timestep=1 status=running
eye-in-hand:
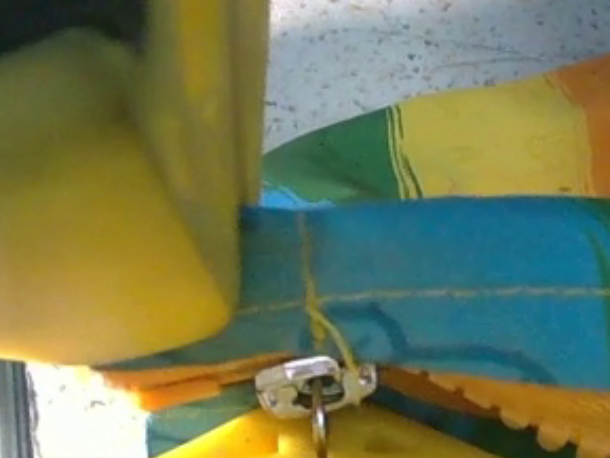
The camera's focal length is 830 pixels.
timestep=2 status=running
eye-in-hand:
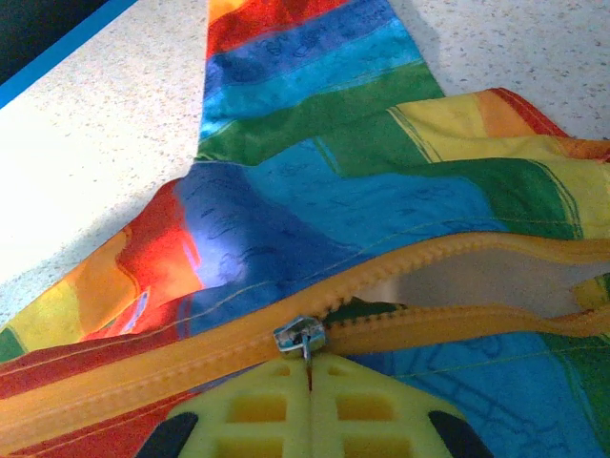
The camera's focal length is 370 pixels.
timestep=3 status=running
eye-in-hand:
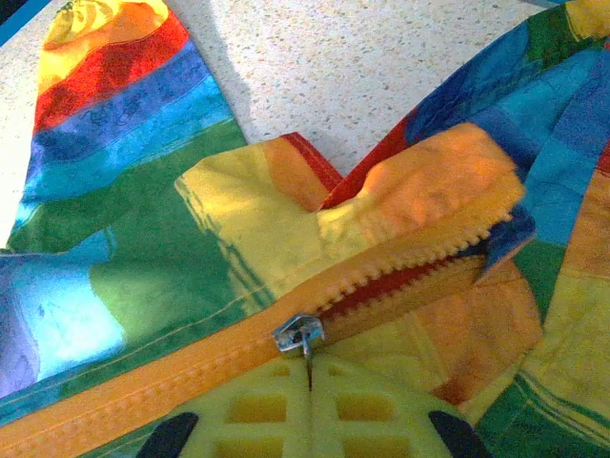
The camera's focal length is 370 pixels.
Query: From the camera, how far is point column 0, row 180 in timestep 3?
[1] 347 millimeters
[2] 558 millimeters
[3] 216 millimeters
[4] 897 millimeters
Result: 1
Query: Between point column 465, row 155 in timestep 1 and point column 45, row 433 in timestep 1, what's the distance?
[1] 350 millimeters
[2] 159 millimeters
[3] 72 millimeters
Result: 2
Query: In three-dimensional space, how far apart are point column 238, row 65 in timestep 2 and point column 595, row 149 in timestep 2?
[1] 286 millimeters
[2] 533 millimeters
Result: 1
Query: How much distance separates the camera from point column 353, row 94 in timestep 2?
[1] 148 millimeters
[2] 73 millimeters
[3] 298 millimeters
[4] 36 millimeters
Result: 3
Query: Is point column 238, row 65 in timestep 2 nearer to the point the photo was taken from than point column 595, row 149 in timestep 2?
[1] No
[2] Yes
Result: 1
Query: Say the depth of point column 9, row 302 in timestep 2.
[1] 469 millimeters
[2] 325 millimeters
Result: 2
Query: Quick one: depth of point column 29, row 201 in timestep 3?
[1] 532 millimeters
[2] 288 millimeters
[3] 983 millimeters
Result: 2
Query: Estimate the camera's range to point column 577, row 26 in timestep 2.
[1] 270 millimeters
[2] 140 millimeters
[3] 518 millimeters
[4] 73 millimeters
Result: 1
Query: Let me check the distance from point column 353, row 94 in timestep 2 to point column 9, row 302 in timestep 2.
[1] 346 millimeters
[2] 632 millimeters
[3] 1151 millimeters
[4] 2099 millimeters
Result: 1
